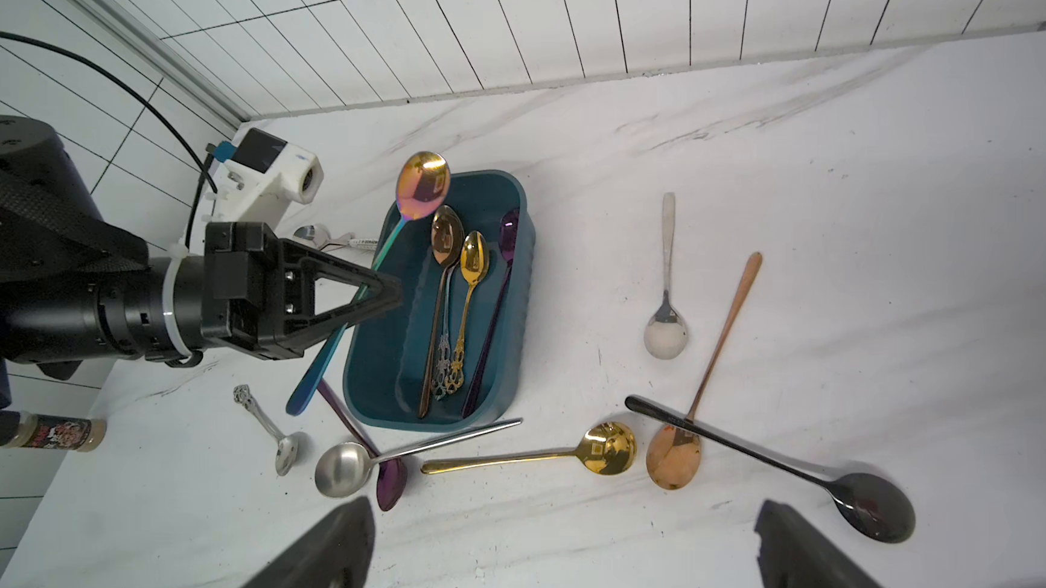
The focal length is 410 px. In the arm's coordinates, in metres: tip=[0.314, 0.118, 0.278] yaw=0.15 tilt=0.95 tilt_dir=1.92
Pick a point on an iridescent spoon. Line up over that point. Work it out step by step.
Iridescent spoon: pixel (424, 185)
Going straight down, the gripper lands at: (653, 515)
Gap right in the image ≈ -0.153 m
Gap up in the image ≈ 0.225 m
Image right, in the arm's axes = (cos(yaw), sin(yaw)) = (cos(0.15), sin(0.15)) = (0.989, 0.149)
Image up, in the arm's axes = (-sin(yaw), cos(yaw)) = (-0.149, 0.989)
Move = gap right × image right + gap up × image up = -0.153 × (0.989, 0.149) + 0.225 × (-0.149, 0.989) = (-0.185, 0.200) m
New position = tip + move = (0.314, 0.118) + (-0.185, 0.200) = (0.129, 0.318) m
Distance to move = √((-0.185)² + 0.200²) = 0.272 m
Lined up before the move (within 0.02 m)? 0.272 ≥ 0.02, so no
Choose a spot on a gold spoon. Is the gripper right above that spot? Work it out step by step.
Gold spoon: pixel (605, 447)
Going straight down, the gripper lands at: (653, 515)
Gap right in the image ≈ -0.032 m
Gap up in the image ≈ 0.046 m
Image right, in the arm's axes = (cos(yaw), sin(yaw)) = (cos(0.15), sin(0.15)) = (0.989, 0.149)
Image up, in the arm's axes = (-sin(yaw), cos(yaw)) = (-0.149, 0.989)
Move = gap right × image right + gap up × image up = -0.032 × (0.989, 0.149) + 0.046 × (-0.149, 0.989) = (-0.039, 0.041) m
New position = tip + move = (0.314, 0.118) + (-0.039, 0.041) = (0.275, 0.159) m
Distance to move = √((-0.039)² + 0.041²) = 0.057 m
Lined up (within 0.02 m)? 0.057 ≥ 0.02, so no
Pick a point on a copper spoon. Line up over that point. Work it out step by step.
Copper spoon: pixel (674, 463)
Going straight down, the gripper lands at: (653, 515)
Gap right in the image ≈ 0.021 m
Gap up in the image ≈ 0.034 m
Image right, in the arm's axes = (cos(yaw), sin(yaw)) = (cos(0.15), sin(0.15)) = (0.989, 0.149)
Image up, in the arm's axes = (-sin(yaw), cos(yaw)) = (-0.149, 0.989)
Move = gap right × image right + gap up × image up = 0.021 × (0.989, 0.149) + 0.034 × (-0.149, 0.989) = (0.016, 0.037) m
New position = tip + move = (0.314, 0.118) + (0.016, 0.037) = (0.330, 0.155) m
Distance to move = √(0.016² + 0.037²) = 0.040 m
Lined up before the move (within 0.02 m)? 0.040 ≥ 0.02, so no
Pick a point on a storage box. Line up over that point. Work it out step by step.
Storage box: pixel (375, 366)
Going straight down, the gripper lands at: (653, 515)
Gap right in the image ≈ -0.260 m
Gap up in the image ≈ 0.122 m
Image right, in the arm's axes = (cos(yaw), sin(yaw)) = (cos(0.15), sin(0.15)) = (0.989, 0.149)
Image up, in the arm's axes = (-sin(yaw), cos(yaw)) = (-0.149, 0.989)
Move = gap right × image right + gap up × image up = -0.260 × (0.989, 0.149) + 0.122 × (-0.149, 0.989) = (-0.275, 0.082) m
New position = tip + move = (0.314, 0.118) + (-0.275, 0.082) = (0.039, 0.200) m
Distance to move = √((-0.275)² + 0.082²) = 0.287 m
Lined up before the move (within 0.02 m)? 0.287 ≥ 0.02, so no
